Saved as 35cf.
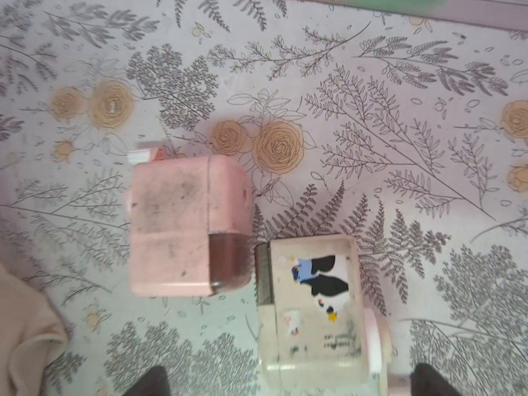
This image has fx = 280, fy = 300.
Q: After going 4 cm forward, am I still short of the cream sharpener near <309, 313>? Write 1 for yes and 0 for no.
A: 1
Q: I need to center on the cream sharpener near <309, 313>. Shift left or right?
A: Right
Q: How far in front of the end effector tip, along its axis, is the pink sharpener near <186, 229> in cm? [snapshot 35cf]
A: 8 cm
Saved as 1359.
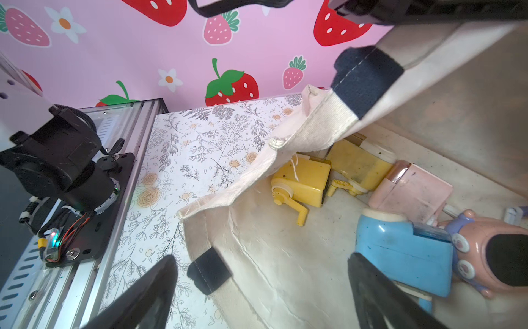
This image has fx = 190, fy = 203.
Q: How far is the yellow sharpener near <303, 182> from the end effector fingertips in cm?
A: 20 cm
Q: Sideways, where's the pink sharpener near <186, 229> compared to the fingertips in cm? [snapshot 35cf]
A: Left 6 cm
